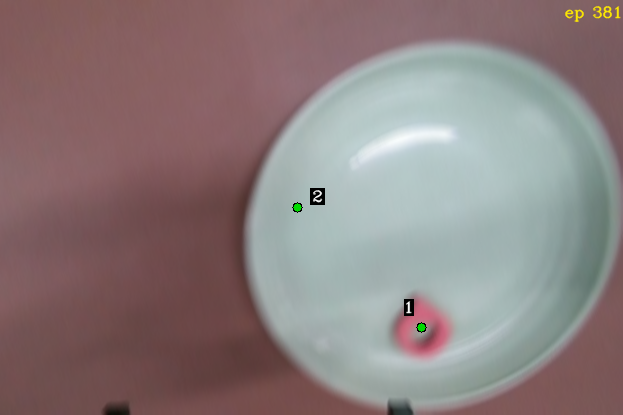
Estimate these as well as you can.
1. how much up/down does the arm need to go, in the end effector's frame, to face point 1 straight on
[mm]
up: 3
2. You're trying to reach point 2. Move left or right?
right
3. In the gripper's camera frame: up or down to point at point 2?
up
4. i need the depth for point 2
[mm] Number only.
246
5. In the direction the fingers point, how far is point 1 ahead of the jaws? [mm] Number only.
101
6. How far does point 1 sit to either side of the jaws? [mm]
right: 93
